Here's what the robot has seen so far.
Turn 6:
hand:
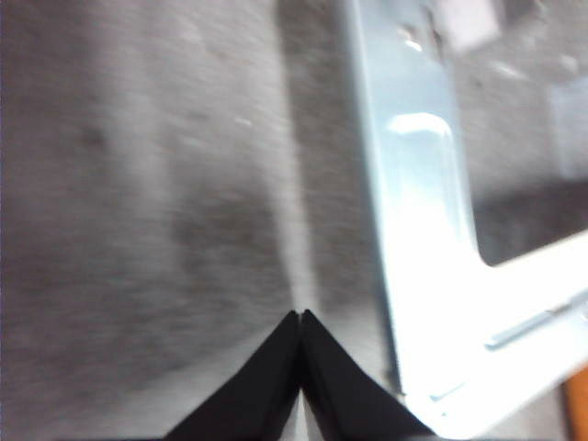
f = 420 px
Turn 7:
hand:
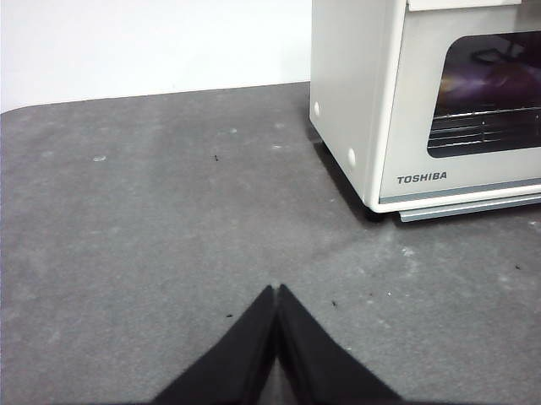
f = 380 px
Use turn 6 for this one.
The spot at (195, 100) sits 12 cm from the camera.
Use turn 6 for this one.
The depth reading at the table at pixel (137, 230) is 11 cm.
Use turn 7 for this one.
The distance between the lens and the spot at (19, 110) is 65 cm.
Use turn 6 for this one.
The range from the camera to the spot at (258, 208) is 13 cm.
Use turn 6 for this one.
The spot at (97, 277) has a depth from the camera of 11 cm.
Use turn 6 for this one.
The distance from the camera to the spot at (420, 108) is 10 cm.
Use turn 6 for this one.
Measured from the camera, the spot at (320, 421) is 8 cm away.
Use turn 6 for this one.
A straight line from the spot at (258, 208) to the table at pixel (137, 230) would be 4 cm long.
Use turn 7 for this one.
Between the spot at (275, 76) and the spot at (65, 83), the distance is 36 cm.
